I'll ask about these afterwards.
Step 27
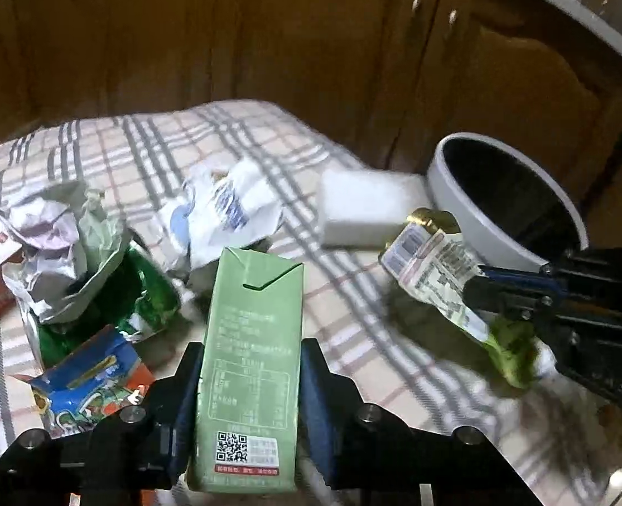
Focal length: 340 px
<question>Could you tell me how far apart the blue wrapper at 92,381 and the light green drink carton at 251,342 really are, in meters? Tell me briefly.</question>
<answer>Around 0.068 m, point to point.</answer>
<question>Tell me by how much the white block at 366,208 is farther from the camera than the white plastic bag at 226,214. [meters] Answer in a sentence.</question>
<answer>It's 0.087 m deeper.</answer>
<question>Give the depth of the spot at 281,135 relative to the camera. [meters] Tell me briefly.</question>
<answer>Roughly 0.304 m from the viewpoint.</answer>
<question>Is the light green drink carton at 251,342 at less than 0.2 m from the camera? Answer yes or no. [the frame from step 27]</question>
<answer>Yes.</answer>
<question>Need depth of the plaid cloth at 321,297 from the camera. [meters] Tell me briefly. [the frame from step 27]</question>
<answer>0.201 m or so.</answer>
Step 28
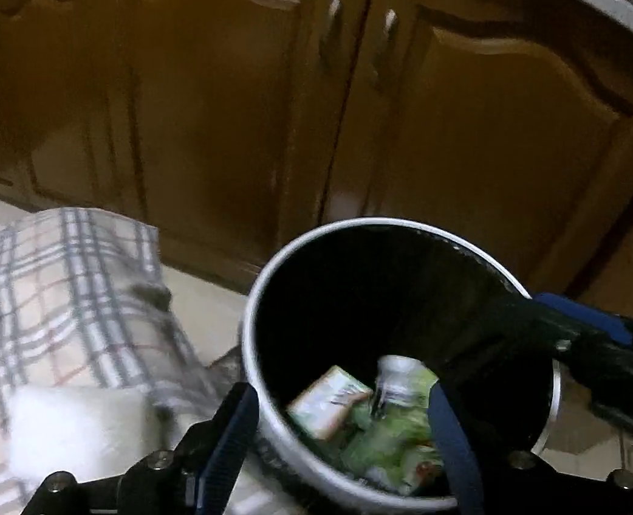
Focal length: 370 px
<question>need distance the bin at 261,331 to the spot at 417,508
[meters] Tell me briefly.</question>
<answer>Around 0.126 m.</answer>
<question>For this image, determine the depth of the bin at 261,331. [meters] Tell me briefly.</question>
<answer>Around 0.208 m.</answer>
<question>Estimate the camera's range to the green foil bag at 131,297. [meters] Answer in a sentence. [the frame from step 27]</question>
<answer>Its depth is about 0.134 m.</answer>
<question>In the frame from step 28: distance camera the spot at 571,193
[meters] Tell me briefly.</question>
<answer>Roughly 0.448 m.</answer>
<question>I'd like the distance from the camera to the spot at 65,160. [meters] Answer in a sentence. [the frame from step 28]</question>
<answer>The spot at 65,160 sits about 0.728 m away.</answer>
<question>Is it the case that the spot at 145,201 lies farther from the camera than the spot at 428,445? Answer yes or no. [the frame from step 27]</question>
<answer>Yes.</answer>
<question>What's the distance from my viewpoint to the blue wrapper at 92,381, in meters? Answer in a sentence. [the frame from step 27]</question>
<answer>The depth is 0.108 m.</answer>
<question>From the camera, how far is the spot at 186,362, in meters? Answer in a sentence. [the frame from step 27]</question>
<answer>It's about 0.100 m away.</answer>
